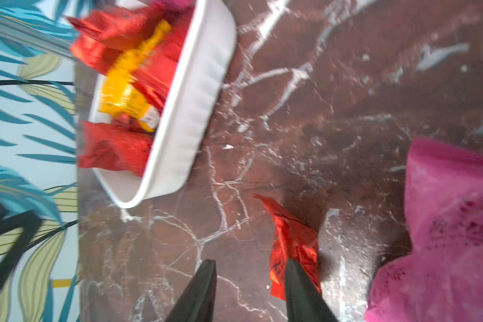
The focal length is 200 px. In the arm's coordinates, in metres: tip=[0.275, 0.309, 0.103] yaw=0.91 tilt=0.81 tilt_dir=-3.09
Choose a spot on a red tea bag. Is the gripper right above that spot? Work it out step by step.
Red tea bag: at (294, 242)
Going straight down, the gripper lands at: (290, 243)
Gap right in the image: about 0.001 m
Gap up in the image: about -0.001 m
Image right, in the arm's axes = (cos(yaw), sin(yaw)) = (cos(0.91), sin(0.91)) = (0.614, 0.790)
Image up, in the arm's axes = (-sin(yaw), cos(yaw)) = (-0.790, 0.614)
Move = gap right * image right + gap up * image up = 0.001 * (0.614, 0.790) + (-0.001) * (-0.790, 0.614) = (0.001, 0.000) m
New position = tip + move = (0.275, 0.309) + (0.001, 0.000) = (0.276, 0.309) m
Length of the move = sqrt(0.001^2 + 0.000^2) = 0.001 m
Lined up (within 0.02 m)? 0.001 < 0.02, so yes
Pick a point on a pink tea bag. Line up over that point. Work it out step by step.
Pink tea bag: at (463, 242)
Going straight down, the gripper lands at: (290, 243)
Gap right in the image: about 0.084 m
Gap up in the image: about 0.014 m
Image right, in the arm's axes = (cos(yaw), sin(yaw)) = (cos(0.91), sin(0.91)) = (0.614, 0.790)
Image up, in the arm's axes = (-sin(yaw), cos(yaw)) = (-0.790, 0.614)
Move = gap right * image right + gap up * image up = 0.084 * (0.614, 0.790) + 0.014 * (-0.790, 0.614) = (0.041, 0.075) m
New position = tip + move = (0.275, 0.309) + (0.041, 0.075) = (0.316, 0.384) m
Length of the move = sqrt(0.041^2 + 0.075^2) = 0.085 m
Already lined up (within 0.02 m)? 0.085 >= 0.02, so no
